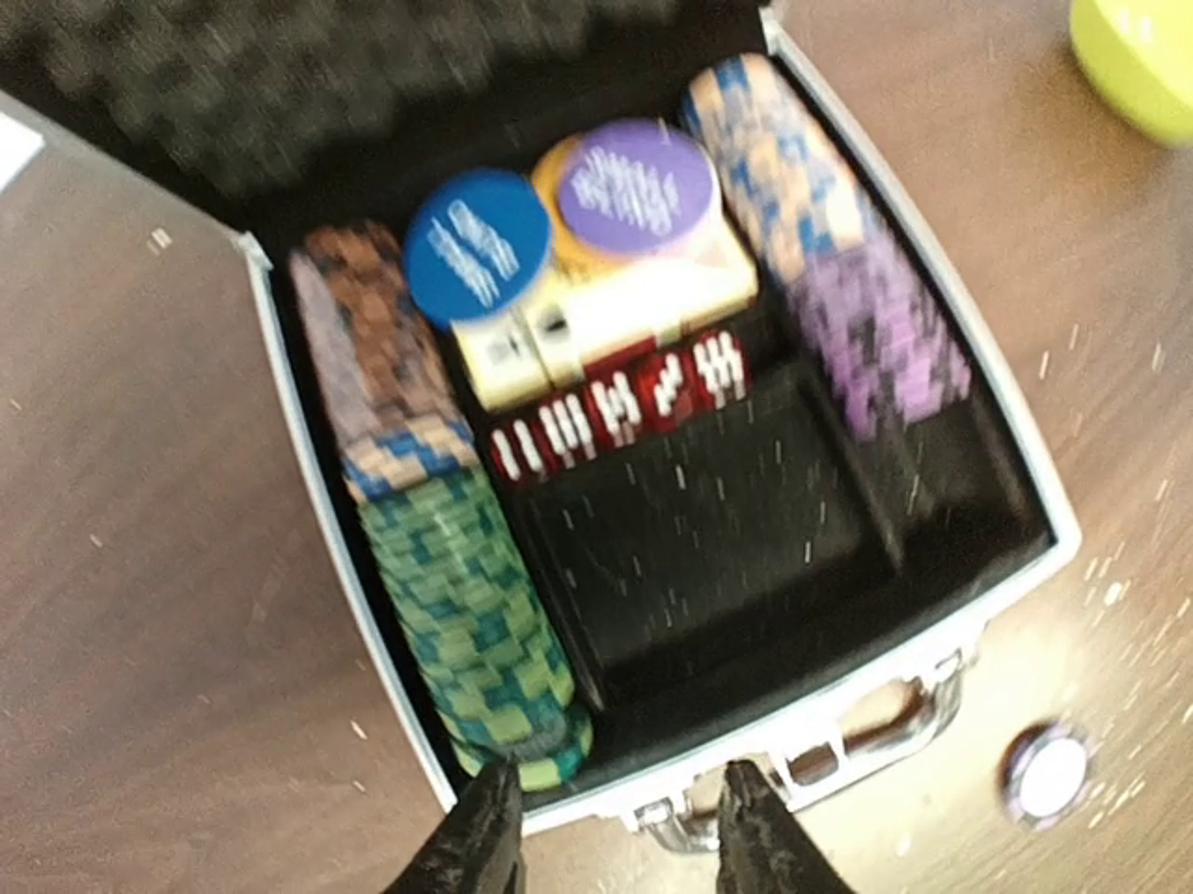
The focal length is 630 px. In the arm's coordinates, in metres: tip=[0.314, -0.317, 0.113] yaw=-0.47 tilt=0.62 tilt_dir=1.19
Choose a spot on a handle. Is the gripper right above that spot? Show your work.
Handle: at (681, 829)
Spot straight below the gripper: (636, 705)
Error right in the image ~ 0.013 m
Error up in the image ~ -0.042 m
Image right, in the arm's axes = (cos(yaw), sin(yaw)) = (cos(-0.47), sin(-0.47)) = (0.892, -0.453)
Image up, in the arm's axes = (-sin(yaw), cos(yaw)) = (0.453, 0.892)
Move = error right * image right + error up * image up = 0.013 * (0.892, -0.453) + (-0.042) * (0.453, 0.892) = (-0.007, -0.043) m
Target = tip + move = (0.314, -0.317) + (-0.007, -0.043) = (0.307, -0.360) m
Length of the move = sqrt((-0.007)**2 + (-0.043)**2) = 0.044 m
Lined up (within 0.02 m)? 0.044 >= 0.02, so no
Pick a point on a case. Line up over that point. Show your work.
Case: at (854, 567)
Spot straight below the gripper: (636, 705)
Error right in the image ~ 0.068 m
Error up in the image ~ 0.038 m
Image right, in the arm's axes = (cos(yaw), sin(yaw)) = (cos(-0.47), sin(-0.47)) = (0.892, -0.453)
Image up, in the arm's axes = (-sin(yaw), cos(yaw)) = (0.453, 0.892)
Move = error right * image right + error up * image up = 0.068 * (0.892, -0.453) + 0.038 * (0.453, 0.892) = (0.078, 0.003) m
Target = tip + move = (0.314, -0.317) + (0.078, 0.003) = (0.392, -0.314) m
Length of the move = sqrt(0.078**2 + 0.003**2) = 0.078 m
Already lined up (within 0.02 m)? 0.078 >= 0.02, so no
